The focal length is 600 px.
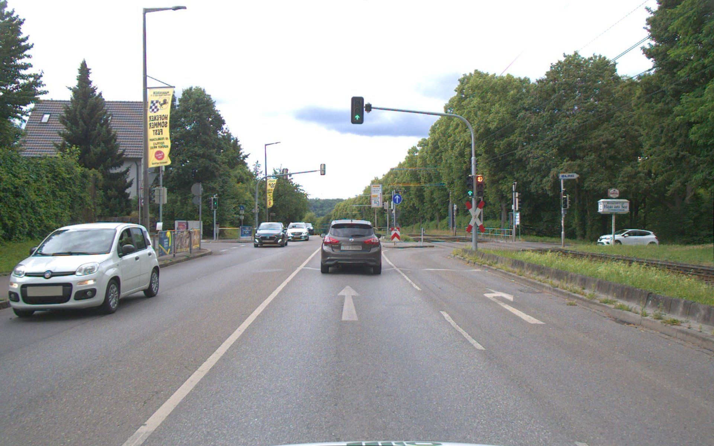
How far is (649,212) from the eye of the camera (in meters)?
56.6

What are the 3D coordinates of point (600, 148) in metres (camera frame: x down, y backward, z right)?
(-5.21, -45.91, 18.14)

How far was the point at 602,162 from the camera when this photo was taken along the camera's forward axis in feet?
165

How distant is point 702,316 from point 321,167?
150ft

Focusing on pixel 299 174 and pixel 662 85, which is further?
pixel 299 174

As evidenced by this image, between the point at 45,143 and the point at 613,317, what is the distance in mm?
58184

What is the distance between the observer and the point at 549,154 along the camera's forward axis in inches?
1846

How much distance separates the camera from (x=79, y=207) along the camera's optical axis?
82.2ft

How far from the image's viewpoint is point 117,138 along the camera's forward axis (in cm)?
4948

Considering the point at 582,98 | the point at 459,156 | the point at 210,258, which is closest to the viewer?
the point at 210,258

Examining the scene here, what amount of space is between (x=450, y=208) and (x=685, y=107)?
1926 inches

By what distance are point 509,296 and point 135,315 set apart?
23.7 feet

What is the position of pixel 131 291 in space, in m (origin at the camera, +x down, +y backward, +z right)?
(1.27, -11.04, -4.26)

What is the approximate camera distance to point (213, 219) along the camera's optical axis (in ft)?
162

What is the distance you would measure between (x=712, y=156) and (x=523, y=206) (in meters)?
25.2

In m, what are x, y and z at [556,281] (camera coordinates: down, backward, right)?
(1.35, -13.68, 4.41)

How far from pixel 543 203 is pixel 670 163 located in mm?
20641

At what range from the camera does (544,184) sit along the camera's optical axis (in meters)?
47.5

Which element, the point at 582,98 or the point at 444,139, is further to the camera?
the point at 444,139

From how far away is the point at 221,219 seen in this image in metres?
49.9

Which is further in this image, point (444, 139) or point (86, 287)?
point (444, 139)

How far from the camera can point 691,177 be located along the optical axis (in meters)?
29.6

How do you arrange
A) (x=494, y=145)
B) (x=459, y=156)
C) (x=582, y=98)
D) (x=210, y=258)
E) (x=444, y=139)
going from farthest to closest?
(x=444, y=139)
(x=459, y=156)
(x=494, y=145)
(x=582, y=98)
(x=210, y=258)
